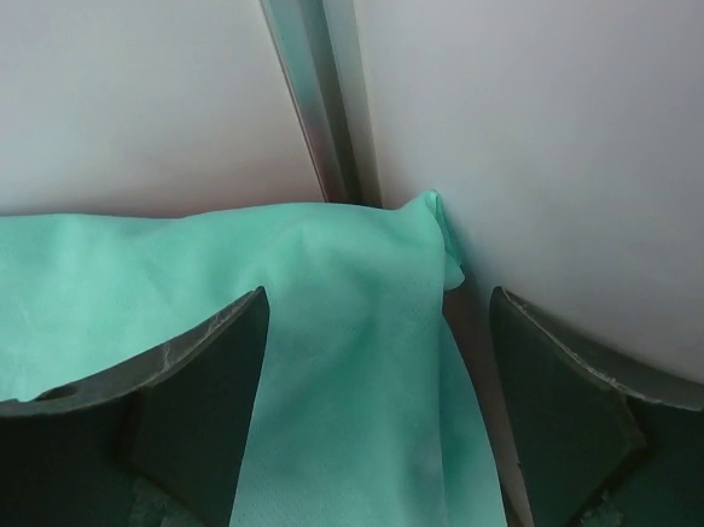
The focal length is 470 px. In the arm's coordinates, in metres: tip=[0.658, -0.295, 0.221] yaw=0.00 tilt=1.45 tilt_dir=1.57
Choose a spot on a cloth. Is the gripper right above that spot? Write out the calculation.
Cloth: at (368, 433)
Where the gripper would land: (381, 323)
Error right in the image ≈ -0.005 m
Error up in the image ≈ -0.034 m
Image right, in the arm's axes = (cos(yaw), sin(yaw)) = (cos(0.00), sin(0.00)) = (1.000, 0.000)
Image up, in the arm's axes = (-sin(yaw), cos(yaw)) = (0.000, 1.000)
Move = error right × image right + error up × image up = -0.005 × (1.000, 0.000) + (-0.034) × (0.000, 1.000) = (-0.005, -0.034) m
Target = tip + move = (0.658, -0.295) + (-0.005, -0.034) = (0.653, -0.329) m
Length of the move = √((-0.005)² + (-0.034)²) = 0.034 m
Lined up (within 0.02 m)? 0.034 ≥ 0.02, so no
